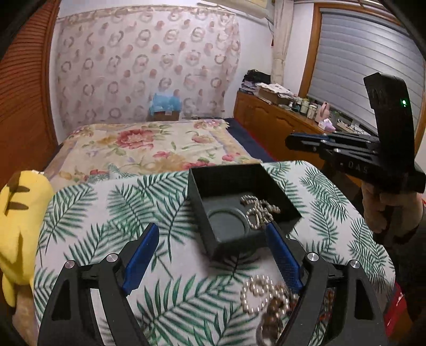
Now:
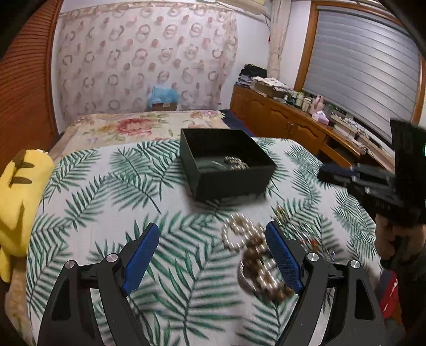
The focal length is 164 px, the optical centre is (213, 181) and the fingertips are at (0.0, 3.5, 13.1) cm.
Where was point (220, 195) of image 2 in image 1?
[237, 250]
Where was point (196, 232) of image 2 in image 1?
[213, 298]
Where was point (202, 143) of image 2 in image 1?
[212, 179]
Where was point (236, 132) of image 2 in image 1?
[251, 167]
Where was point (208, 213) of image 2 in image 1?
[226, 275]
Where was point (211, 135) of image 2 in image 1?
[222, 172]
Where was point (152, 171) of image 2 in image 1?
[158, 219]
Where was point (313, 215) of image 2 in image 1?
[331, 258]
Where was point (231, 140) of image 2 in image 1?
[245, 175]
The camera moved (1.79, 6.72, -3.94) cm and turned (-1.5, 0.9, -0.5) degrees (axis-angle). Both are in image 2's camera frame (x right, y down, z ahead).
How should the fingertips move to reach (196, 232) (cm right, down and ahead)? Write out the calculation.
In image 1: (213, 298)
Lens distortion: too large to triangulate
Depth ~ 19.6 cm
Right of the camera ~ -2.1 cm
Down from the camera ~ 6.3 cm
From the fingertips = (right, down, depth) - fingertips = (-2.1, 6.3, 19.6) - (0.0, 3.5, 13.1) = (-2.1, 2.8, 6.5) cm
Would the fingertips close on that exact spot? no
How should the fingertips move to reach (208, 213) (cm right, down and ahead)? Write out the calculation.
In image 1: (226, 275)
Lens distortion: too large to triangulate
Depth ~ 22.1 cm
Right of the camera = (x - centre x) * depth / focal length = (208 - 213) * 22.1 / 164 = -0.7 cm
Down from the camera = (y - centre y) * depth / focal length = (213 - 181) * 22.1 / 164 = 4.3 cm
From the fingertips = (right, down, depth) - fingertips = (-0.7, 4.3, 22.1) - (0.0, 3.5, 13.1) = (-0.7, 0.8, 9.0) cm
Would the fingertips close on that exact spot? no
